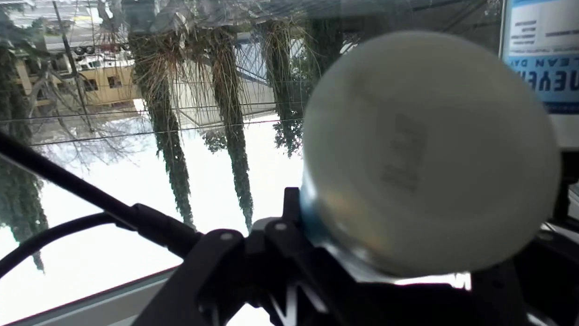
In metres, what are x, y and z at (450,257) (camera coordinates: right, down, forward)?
(0.041, 0.024, 0.087)

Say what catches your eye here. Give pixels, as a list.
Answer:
- round container [430, 137]

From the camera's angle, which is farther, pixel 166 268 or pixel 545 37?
pixel 166 268

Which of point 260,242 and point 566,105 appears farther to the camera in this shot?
point 566,105

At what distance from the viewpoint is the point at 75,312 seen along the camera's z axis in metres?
0.375

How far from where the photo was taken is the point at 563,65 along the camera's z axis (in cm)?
17.7

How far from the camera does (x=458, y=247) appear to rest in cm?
8.7

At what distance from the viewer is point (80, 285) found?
405 millimetres

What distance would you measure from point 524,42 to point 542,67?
17mm

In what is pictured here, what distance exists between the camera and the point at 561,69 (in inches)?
6.99

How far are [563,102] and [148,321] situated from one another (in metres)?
0.217

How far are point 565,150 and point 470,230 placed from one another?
6.16 inches

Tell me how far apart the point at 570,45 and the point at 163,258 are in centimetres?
43.9

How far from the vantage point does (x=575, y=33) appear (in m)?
0.170

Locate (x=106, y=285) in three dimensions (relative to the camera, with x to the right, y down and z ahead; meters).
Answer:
(-0.217, 0.145, 0.408)

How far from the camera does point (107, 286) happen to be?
407 millimetres

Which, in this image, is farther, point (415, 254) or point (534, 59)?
point (534, 59)

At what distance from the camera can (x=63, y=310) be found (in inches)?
14.93
